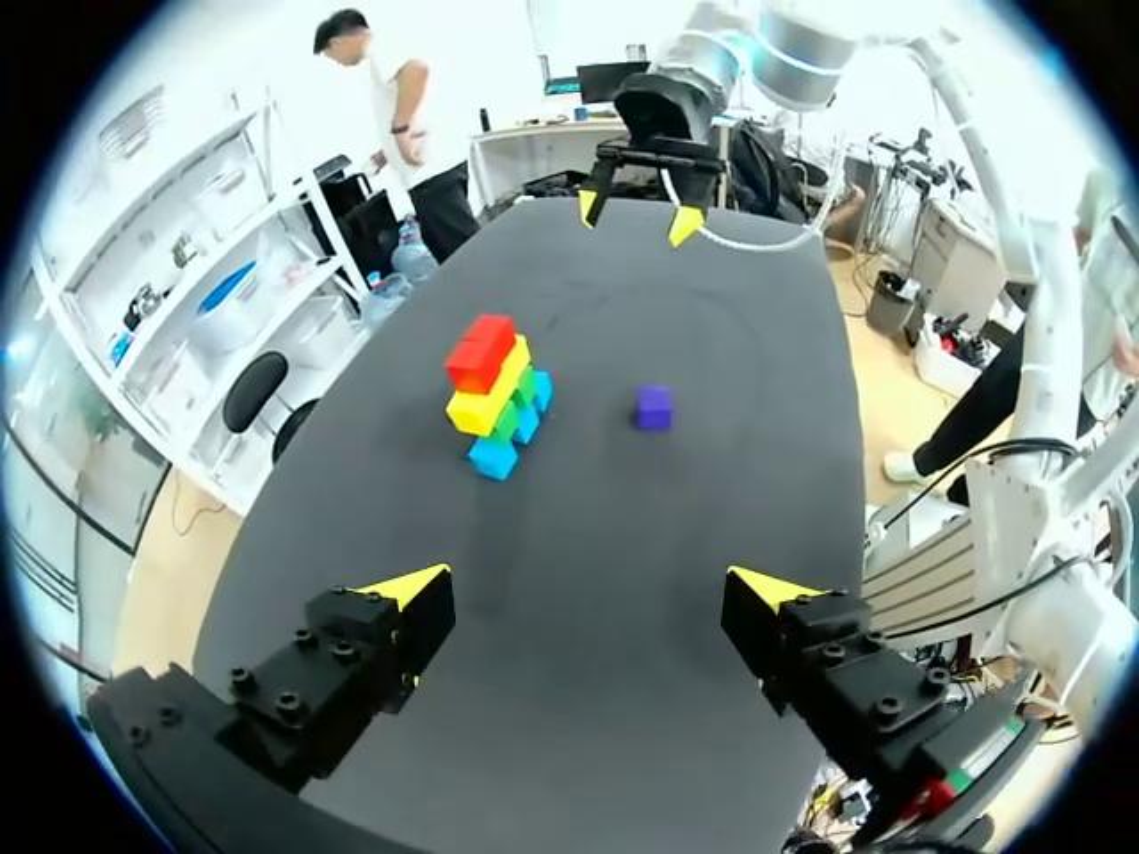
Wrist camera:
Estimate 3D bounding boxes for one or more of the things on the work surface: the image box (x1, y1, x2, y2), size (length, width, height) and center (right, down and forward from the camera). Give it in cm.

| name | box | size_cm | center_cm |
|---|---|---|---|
| purple cube | [635, 386, 673, 431] | [3.0, 2.9, 3.0] | [7.9, -1.4, 34.6] |

